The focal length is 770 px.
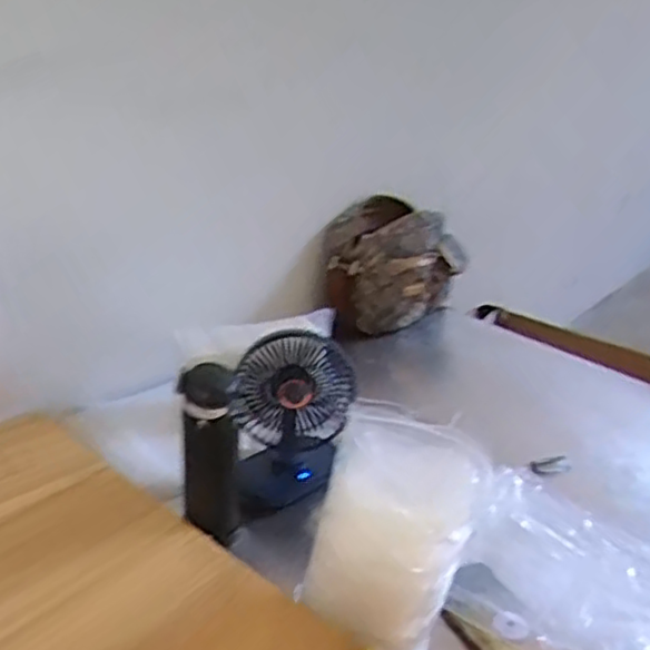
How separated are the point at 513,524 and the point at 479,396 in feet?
2.305

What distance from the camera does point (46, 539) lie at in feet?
2.744

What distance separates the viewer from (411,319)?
1444 millimetres

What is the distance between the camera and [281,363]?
3.071 ft

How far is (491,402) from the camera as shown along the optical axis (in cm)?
159.1

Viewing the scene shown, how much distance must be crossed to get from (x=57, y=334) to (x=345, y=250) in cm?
57.0

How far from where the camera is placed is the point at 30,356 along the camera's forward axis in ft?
3.281

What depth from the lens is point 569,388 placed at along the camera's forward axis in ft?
4.798

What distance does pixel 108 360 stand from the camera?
102.0 centimetres

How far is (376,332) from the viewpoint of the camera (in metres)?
1.420

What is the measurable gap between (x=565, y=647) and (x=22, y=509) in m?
0.603

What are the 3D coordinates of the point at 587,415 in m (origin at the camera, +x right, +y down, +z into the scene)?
(0.504, 0.174, 1.454)

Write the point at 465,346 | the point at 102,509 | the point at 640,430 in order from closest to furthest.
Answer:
the point at 102,509, the point at 640,430, the point at 465,346

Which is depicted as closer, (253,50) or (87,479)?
(87,479)

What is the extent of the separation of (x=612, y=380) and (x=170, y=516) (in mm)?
890

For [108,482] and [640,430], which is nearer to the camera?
[108,482]

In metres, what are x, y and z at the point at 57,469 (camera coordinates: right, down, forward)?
(-0.317, 0.171, 0.911)

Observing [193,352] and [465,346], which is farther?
[465,346]

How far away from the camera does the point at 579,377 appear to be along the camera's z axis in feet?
4.713

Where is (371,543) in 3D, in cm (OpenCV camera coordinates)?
(4.1, 19.6, 68.0)

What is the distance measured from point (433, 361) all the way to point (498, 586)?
0.697 metres

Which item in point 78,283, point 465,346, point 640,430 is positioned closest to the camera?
point 78,283

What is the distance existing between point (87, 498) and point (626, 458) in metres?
1.008
